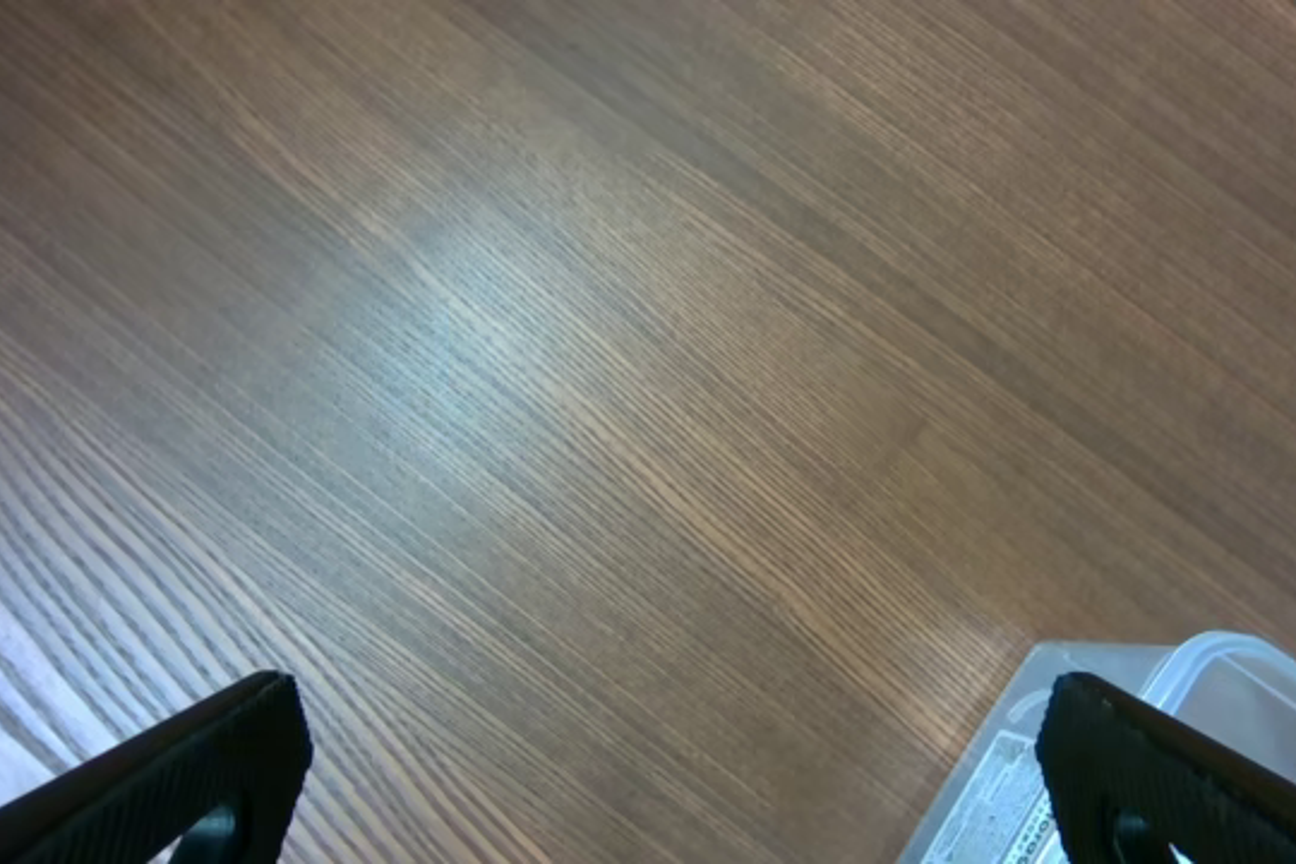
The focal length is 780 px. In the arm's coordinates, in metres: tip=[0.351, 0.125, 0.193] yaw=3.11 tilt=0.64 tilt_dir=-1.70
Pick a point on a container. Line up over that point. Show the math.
Container: at (1237, 694)
Spot straight below the gripper: (637, 621)
Offset right in the image ≈ 0.240 m
Offset up in the image ≈ -0.027 m
Image right, in the arm's axes = (cos(yaw), sin(yaw)) = (cos(3.11), sin(3.11)) = (-1.000, 0.032)
Image up, in the arm's axes = (-sin(yaw), cos(yaw)) = (-0.032, -1.000)
Move = offset right · image right + offset up · image up = 0.240 · (-1.000, 0.032) + (-0.027) · (-0.032, -1.000) = (-0.239, 0.035) m
Goal = tip + move = (0.351, 0.125) + (-0.239, 0.035) = (0.112, 0.160) m
Distance to move = √((-0.239)² + 0.035²) = 0.242 m
Lined up to begin with (within 0.02 m)? 0.242 ≥ 0.02, so no
